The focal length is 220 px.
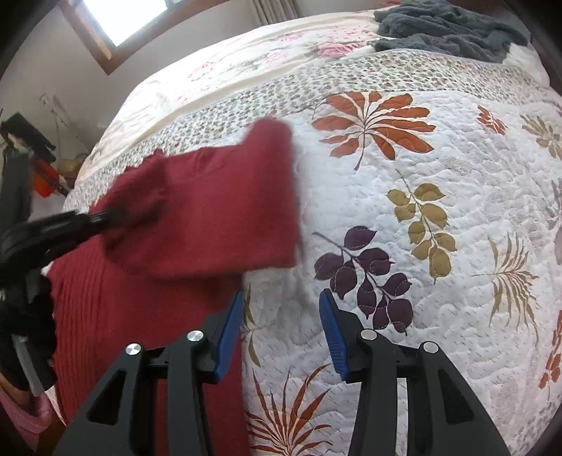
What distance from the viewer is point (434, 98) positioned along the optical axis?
8.05 inches

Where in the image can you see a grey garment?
(446, 27)

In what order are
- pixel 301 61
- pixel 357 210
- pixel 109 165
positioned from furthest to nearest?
pixel 109 165
pixel 301 61
pixel 357 210

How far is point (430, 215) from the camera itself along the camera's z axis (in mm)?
155

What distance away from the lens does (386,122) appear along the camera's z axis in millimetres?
210

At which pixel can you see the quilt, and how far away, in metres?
(421, 175), 0.172 metres

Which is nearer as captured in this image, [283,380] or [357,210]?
[283,380]

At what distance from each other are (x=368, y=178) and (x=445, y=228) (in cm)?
8.8

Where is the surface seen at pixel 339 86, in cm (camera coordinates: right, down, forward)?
(9.3, -24.4, 27.4)

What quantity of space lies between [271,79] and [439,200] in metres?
0.421

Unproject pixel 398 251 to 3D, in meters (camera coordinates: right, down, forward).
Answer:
(0.093, 0.010, 0.153)

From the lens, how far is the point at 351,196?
0.189 m

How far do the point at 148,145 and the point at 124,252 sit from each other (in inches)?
14.80

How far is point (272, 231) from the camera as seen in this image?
0.573ft

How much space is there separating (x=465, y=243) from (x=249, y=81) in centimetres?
52.5

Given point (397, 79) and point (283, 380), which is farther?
point (397, 79)

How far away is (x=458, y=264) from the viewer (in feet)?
0.425

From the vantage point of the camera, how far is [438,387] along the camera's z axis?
4.4 cm

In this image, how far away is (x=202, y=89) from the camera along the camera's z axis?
498 millimetres

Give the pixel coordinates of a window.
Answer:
(123, 17)
